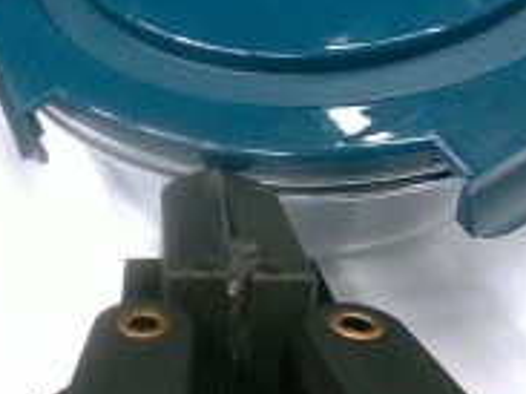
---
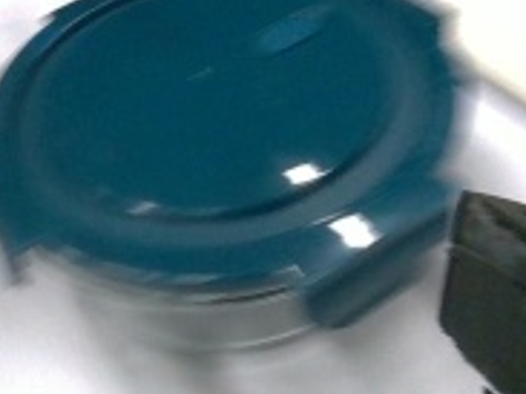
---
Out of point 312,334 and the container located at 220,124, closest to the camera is the container located at 220,124.
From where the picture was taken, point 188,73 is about 19 cm away.
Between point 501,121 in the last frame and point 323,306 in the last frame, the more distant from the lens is point 501,121 in the last frame.
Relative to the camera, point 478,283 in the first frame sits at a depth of 16 cm.
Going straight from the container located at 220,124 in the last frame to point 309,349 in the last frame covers 8 cm.
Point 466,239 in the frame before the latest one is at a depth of 16 cm.
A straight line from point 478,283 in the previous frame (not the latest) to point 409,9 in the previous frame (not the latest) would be 8 cm long.
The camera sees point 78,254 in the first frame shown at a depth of 16 cm.
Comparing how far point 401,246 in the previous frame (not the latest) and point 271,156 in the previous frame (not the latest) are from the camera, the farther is point 401,246 in the previous frame (not the latest).
